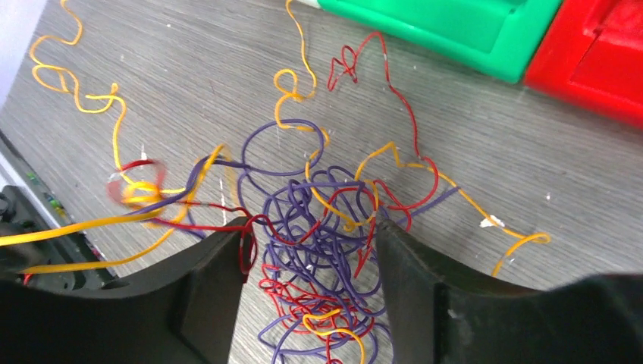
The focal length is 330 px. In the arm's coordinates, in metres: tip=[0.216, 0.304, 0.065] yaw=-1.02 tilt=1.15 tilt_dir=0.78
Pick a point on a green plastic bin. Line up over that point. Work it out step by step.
Green plastic bin: at (485, 32)
Going straight down, the gripper lands at: (349, 232)
Offset right in the picture ≈ 0.080 m
Offset up in the picture ≈ 0.080 m
Picture right, in the arm's axes = (cos(yaw), sin(yaw)) = (cos(-1.02), sin(-1.02)) = (0.523, -0.852)
Picture up, in the arm's axes = (-sin(yaw), cos(yaw)) = (0.852, 0.523)
Move = offset right · picture right + offset up · picture up = 0.080 · (0.523, -0.852) + 0.080 · (0.852, 0.523) = (0.110, -0.026) m
New position = tip + move = (0.216, 0.304) + (0.110, -0.026) = (0.326, 0.278) m
Length of the move = √(0.110² + (-0.026)²) = 0.113 m
Lined up to begin with (within 0.02 m)? 0.113 ≥ 0.02, so no
